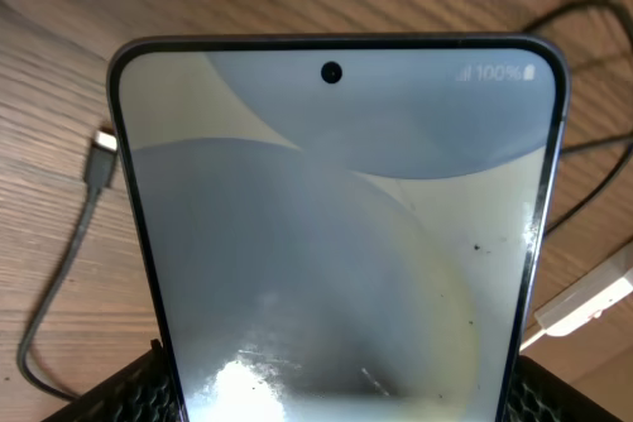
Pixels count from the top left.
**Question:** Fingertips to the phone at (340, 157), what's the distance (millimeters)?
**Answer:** 52 millimeters

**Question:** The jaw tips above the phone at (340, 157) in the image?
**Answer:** no

